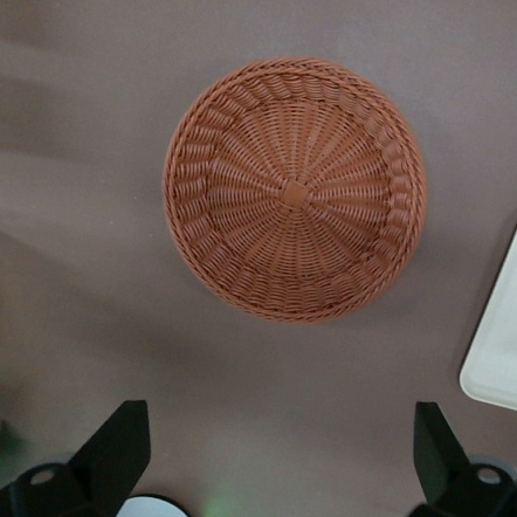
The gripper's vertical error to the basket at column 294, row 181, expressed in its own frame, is 85mm up.
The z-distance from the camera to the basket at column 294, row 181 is 541mm.
